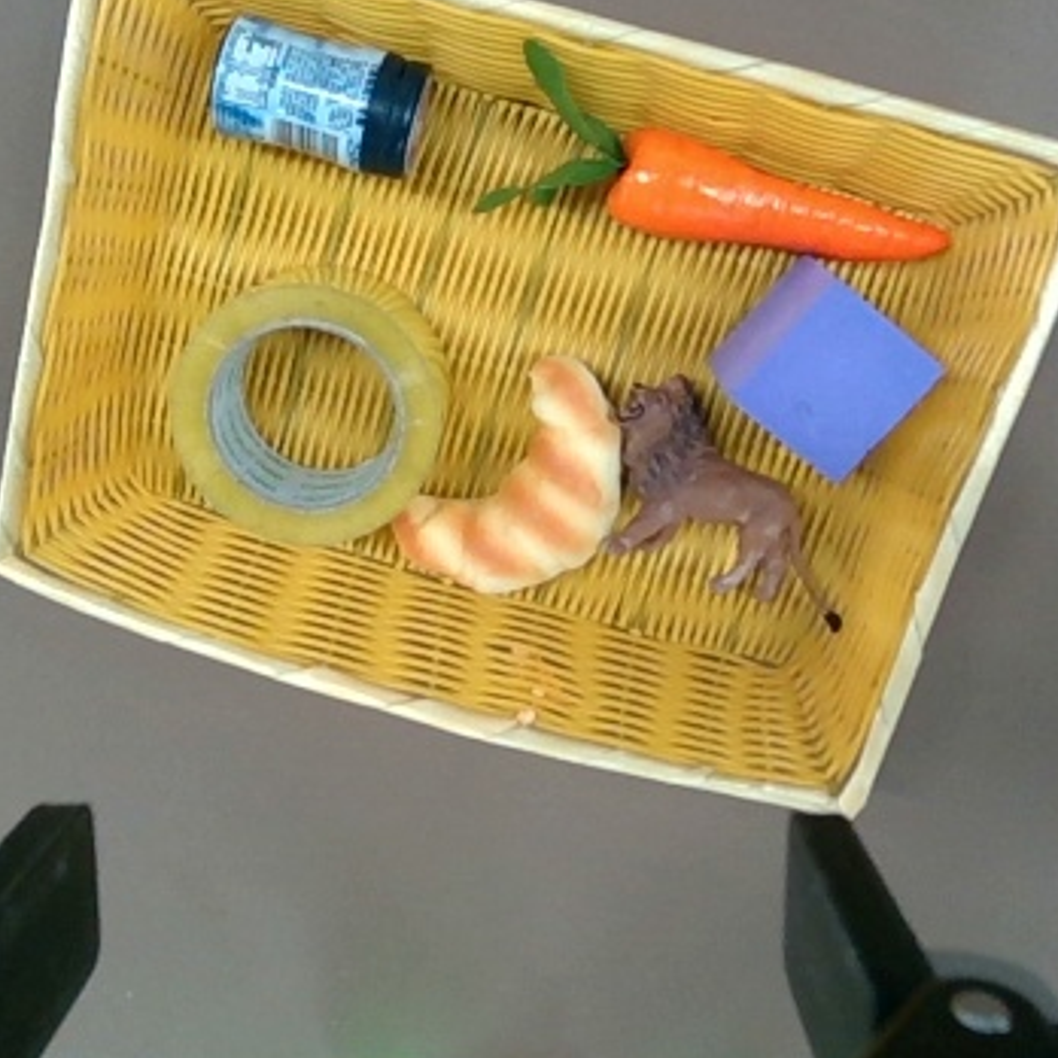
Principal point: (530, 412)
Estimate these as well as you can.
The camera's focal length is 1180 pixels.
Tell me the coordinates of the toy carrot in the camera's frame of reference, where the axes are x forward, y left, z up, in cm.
(46.6, -6.0, 8.9)
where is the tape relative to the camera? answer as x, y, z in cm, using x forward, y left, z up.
(50.4, 10.5, -3.8)
